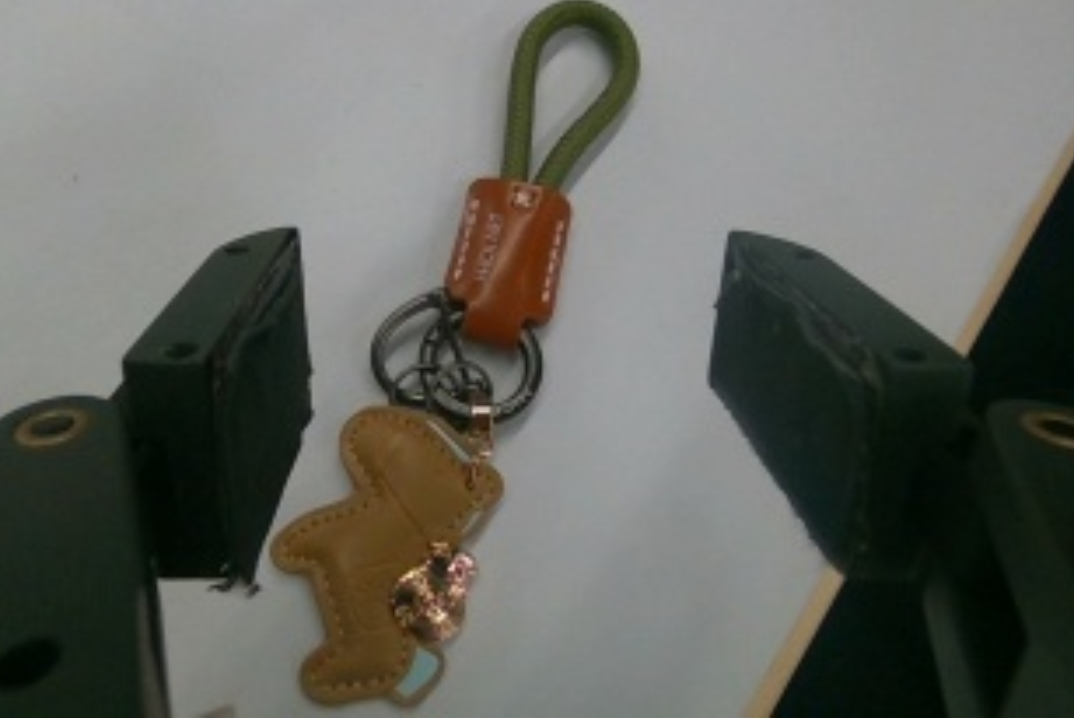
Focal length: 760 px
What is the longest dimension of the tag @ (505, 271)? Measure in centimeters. Around 3.9 cm
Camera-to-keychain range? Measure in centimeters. Around 15.2 cm
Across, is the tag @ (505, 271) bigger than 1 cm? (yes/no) Yes
